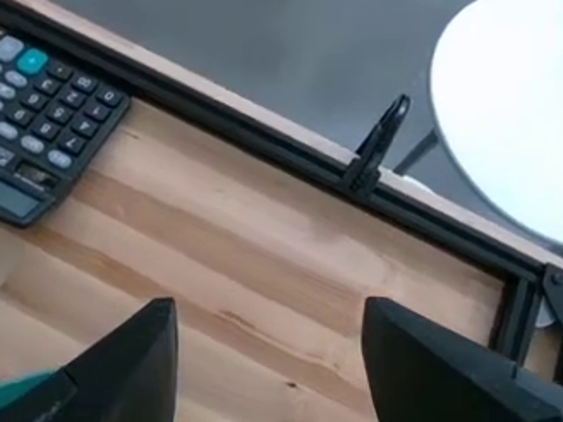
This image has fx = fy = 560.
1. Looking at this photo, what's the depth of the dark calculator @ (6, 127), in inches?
15.4 in
